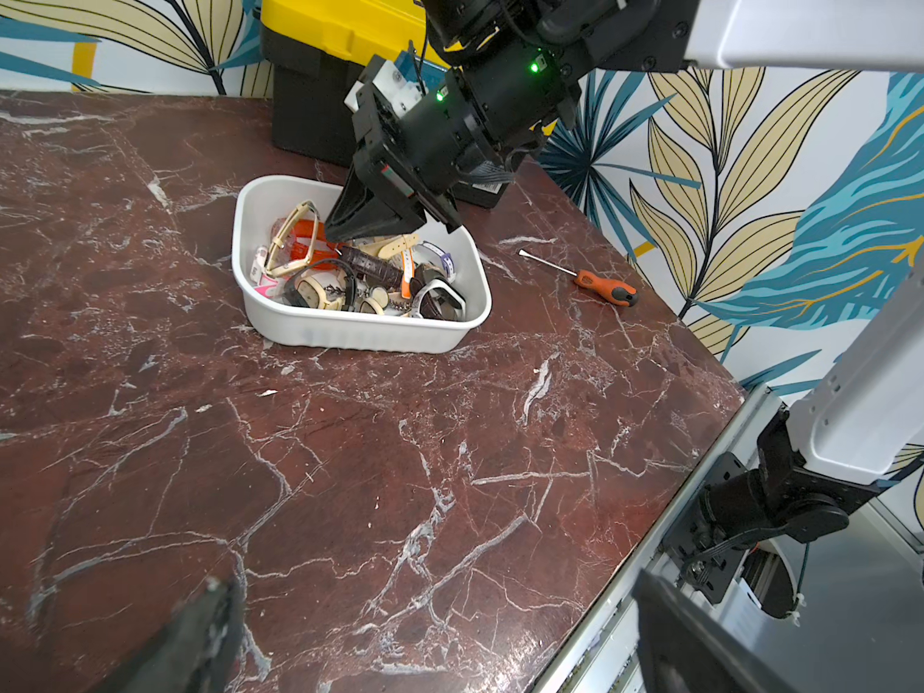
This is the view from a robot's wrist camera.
Q: Along the approach direction, how far is the box at pixel (359,329) past the fingertips? [mm]
A: 285
Q: If the gripper were to line up with the box at pixel (359,329), would it shift left or right?
A: left
